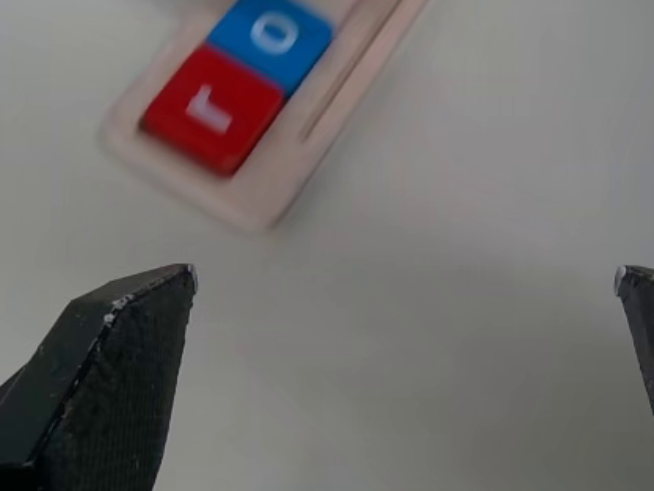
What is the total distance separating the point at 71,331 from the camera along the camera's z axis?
70mm

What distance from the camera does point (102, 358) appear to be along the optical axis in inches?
2.66

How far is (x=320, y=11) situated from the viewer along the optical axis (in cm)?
20.2

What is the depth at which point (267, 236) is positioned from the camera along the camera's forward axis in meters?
0.174

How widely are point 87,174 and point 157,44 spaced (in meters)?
0.048

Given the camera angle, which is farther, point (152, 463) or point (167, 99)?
point (167, 99)

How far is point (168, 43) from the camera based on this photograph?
0.625ft

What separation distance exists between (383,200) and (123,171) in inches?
2.93

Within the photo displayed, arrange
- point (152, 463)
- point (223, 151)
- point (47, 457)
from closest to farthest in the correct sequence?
point (47, 457)
point (152, 463)
point (223, 151)

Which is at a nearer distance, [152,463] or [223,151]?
[152,463]

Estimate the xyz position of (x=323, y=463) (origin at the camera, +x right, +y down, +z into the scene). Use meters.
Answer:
(-0.001, 0.051, 0.145)

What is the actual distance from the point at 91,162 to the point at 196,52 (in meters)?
0.046

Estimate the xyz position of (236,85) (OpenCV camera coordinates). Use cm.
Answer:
(-2.7, -4.8, 18.8)

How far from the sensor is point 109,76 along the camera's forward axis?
0.183 m

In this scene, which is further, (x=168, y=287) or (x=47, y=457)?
(x=168, y=287)

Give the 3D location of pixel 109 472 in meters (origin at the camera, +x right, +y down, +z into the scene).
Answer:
(-0.024, 0.025, 0.068)

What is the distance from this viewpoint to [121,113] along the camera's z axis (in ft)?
0.592

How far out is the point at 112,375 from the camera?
2.75 inches

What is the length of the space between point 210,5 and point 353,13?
0.046 metres

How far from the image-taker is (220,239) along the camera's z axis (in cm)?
17.1

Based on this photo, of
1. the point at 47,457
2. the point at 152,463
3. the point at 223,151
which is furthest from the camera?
the point at 223,151

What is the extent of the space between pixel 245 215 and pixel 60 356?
0.359 ft

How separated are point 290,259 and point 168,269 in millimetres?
76
